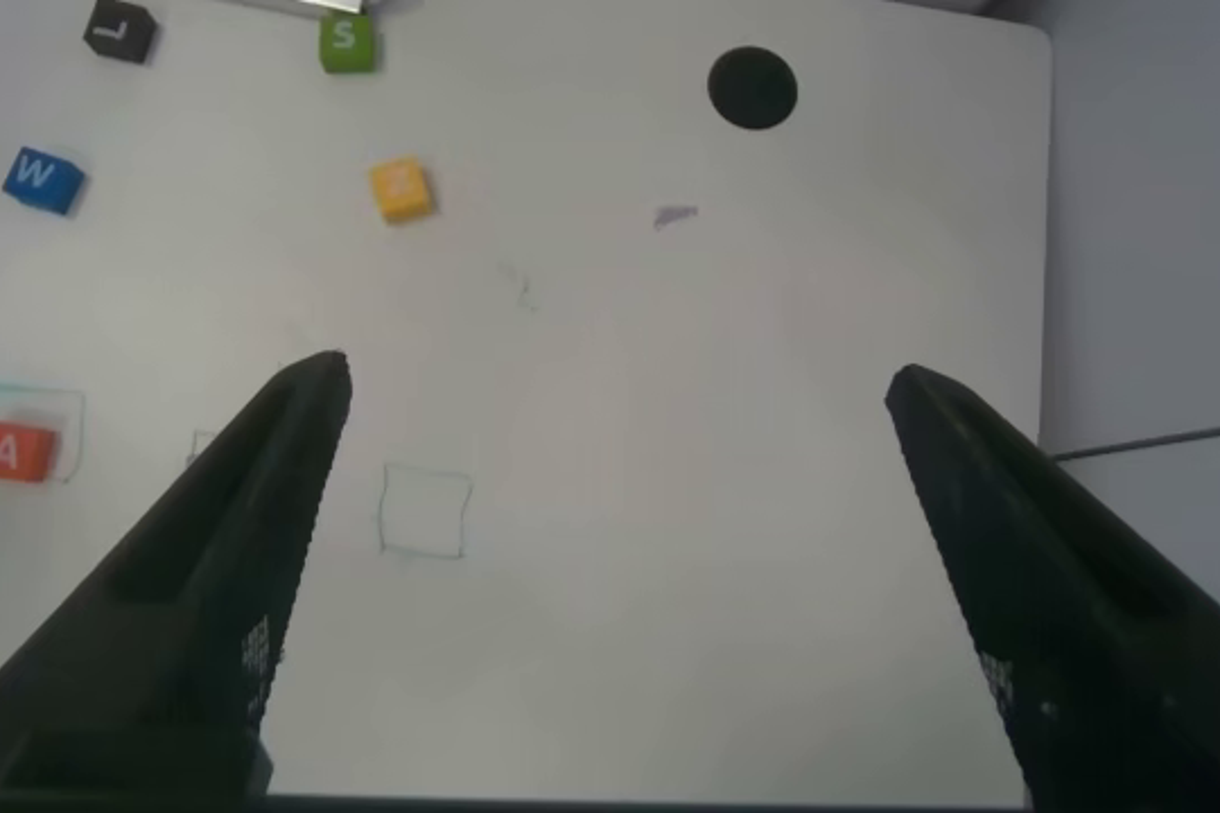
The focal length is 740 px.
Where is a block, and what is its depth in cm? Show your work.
Pixel: (41, 184)
Edges: (31, 207), (56, 158)
Size in the image = √((56 - 31)² + (207 - 158)²) = 55 px
Actual size ≈ 3.1 cm
Distance = focal length × actual size / size in the image = 740 × 3.1 / 55 = 41.7 cm
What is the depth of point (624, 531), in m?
0.424
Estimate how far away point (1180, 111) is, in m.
0.389
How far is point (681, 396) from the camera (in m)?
0.438
